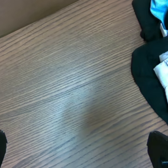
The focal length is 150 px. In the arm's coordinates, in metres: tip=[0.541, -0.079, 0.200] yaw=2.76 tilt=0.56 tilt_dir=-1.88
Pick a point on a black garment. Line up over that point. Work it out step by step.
Black garment: pixel (148, 74)
Going straight down, the gripper lands at: (81, 114)
Gap right in the image ≈ 0.127 m
Gap up in the image ≈ 0.077 m
Image right, in the arm's axes = (cos(yaw), sin(yaw)) = (cos(2.76), sin(2.76)) = (-0.928, 0.372)
Image up, in the arm's axes = (-sin(yaw), cos(yaw)) = (-0.372, -0.928)
Move = gap right × image right + gap up × image up = 0.127 × (-0.928, 0.372) + 0.077 × (-0.372, -0.928) = (-0.146, -0.024) m
New position = tip + move = (0.541, -0.079) + (-0.146, -0.024) = (0.395, -0.103) m
Length of the move = √((-0.146)² + (-0.024)²) = 0.148 m
Lined up before the move (within 0.02 m)? 0.148 ≥ 0.02, so no
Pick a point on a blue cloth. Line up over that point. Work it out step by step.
Blue cloth: pixel (159, 7)
Going straight down, the gripper lands at: (81, 114)
Gap right in the image ≈ 0.146 m
Gap up in the image ≈ 0.201 m
Image right, in the arm's axes = (cos(yaw), sin(yaw)) = (cos(2.76), sin(2.76)) = (-0.928, 0.372)
Image up, in the arm's axes = (-sin(yaw), cos(yaw)) = (-0.372, -0.928)
Move = gap right × image right + gap up × image up = 0.146 × (-0.928, 0.372) + 0.201 × (-0.372, -0.928) = (-0.210, -0.132) m
New position = tip + move = (0.541, -0.079) + (-0.210, -0.132) = (0.331, -0.211) m
Length of the move = √((-0.210)² + (-0.132)²) = 0.248 m
Lined up before the move (within 0.02 m)? 0.248 ≥ 0.02, so no
